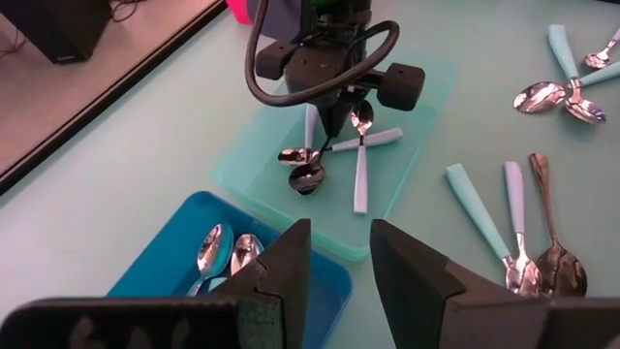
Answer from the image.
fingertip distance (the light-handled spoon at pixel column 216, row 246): 9.8 inches
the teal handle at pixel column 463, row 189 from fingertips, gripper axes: right by 6.0 inches, then down by 2.8 inches, then forward by 8.6 inches
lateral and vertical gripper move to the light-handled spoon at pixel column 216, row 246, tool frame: left by 4.4 inches, then down by 4.9 inches
